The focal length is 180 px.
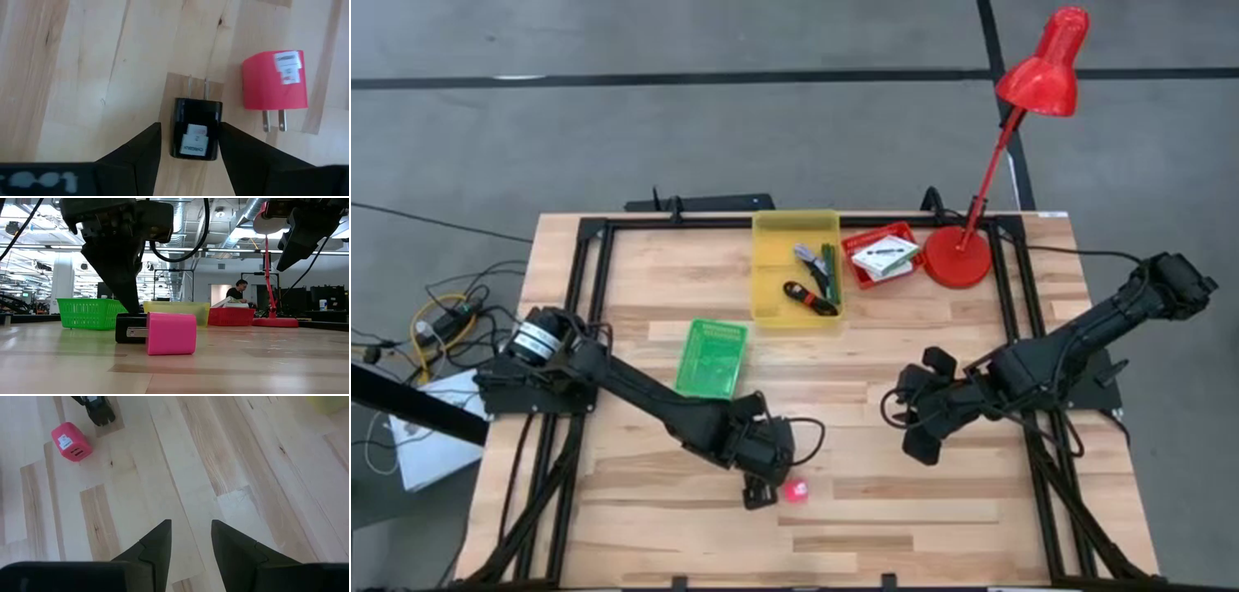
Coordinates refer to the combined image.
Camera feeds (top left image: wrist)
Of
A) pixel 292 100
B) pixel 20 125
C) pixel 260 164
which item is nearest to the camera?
pixel 260 164

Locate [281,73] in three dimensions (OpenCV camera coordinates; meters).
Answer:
(0.068, -0.017, 0.113)

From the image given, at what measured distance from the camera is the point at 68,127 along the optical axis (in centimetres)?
13.7

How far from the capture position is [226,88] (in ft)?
0.474

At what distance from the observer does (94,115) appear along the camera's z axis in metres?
0.138

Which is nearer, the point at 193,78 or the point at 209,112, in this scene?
the point at 209,112

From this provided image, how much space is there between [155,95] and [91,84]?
50 mm

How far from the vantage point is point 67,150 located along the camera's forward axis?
0.449 feet

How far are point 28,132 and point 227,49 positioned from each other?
17.1 centimetres

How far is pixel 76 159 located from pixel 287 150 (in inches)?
6.77

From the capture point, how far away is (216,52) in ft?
0.474

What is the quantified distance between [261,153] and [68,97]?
0.453 ft

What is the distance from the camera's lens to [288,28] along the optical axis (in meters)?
0.148

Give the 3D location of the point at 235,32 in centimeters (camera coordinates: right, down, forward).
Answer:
(4.9, -5.5, 14.6)

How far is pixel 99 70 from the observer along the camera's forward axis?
13.9 cm

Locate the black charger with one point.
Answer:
[198,128]

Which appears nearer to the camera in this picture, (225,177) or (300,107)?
(300,107)

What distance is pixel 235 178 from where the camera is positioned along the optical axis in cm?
8.3
